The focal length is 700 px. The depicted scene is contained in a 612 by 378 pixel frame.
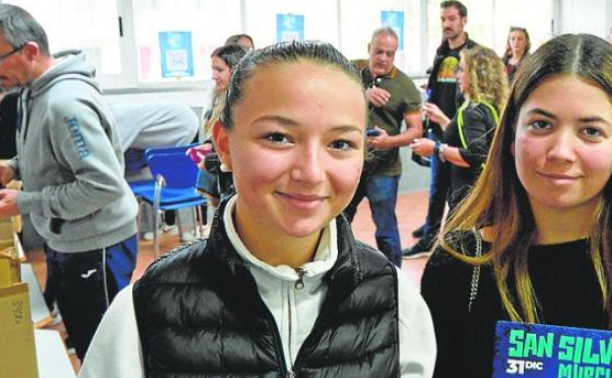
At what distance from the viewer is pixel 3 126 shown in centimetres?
438

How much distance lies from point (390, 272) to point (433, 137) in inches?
172

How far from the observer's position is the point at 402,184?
8.25 metres

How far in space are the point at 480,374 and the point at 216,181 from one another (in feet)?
9.79

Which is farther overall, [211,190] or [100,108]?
[211,190]

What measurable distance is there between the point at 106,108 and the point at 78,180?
30cm

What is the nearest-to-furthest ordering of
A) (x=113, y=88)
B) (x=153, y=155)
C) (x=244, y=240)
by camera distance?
(x=244, y=240), (x=153, y=155), (x=113, y=88)

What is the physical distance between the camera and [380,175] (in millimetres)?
4510

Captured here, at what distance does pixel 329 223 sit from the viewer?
3.55 ft

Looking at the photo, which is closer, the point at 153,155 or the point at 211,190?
the point at 211,190

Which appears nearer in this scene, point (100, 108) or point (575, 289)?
point (575, 289)

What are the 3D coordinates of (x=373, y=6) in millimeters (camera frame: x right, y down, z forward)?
(903, -2374, 9041)

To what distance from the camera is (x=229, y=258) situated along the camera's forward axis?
1.03 metres

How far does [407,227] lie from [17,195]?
434 cm

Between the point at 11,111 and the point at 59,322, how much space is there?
1.27 meters

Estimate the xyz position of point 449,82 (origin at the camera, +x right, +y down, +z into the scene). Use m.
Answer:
(1.04, -0.77, 4.92)

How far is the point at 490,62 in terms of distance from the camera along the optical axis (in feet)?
13.2

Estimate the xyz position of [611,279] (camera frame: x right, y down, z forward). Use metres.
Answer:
(0.51, 0.15, 1.12)

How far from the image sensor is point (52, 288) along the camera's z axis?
3104mm

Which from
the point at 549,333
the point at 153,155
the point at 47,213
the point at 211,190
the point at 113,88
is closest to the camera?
the point at 549,333

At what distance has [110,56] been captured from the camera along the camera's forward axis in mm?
7789

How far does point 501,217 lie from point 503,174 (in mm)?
80

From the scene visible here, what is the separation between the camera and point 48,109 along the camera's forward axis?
2.70 m
